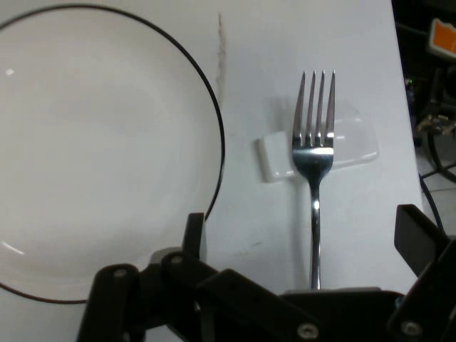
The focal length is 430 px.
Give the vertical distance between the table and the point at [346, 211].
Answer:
Its height is 0.0 centimetres.
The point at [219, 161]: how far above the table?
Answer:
Its height is 2.7 centimetres.
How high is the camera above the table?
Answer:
It's 29.9 centimetres up.
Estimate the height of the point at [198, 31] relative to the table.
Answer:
It's 0.0 centimetres up.
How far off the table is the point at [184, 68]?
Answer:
It's 2.3 centimetres up.
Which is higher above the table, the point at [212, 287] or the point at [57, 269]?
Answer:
It's the point at [212, 287].
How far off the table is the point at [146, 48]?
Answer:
It's 1.9 centimetres up.
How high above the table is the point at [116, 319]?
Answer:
Its height is 18.9 centimetres.
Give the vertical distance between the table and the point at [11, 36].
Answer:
It's 2.4 centimetres up.
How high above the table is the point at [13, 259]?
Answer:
It's 2.0 centimetres up.
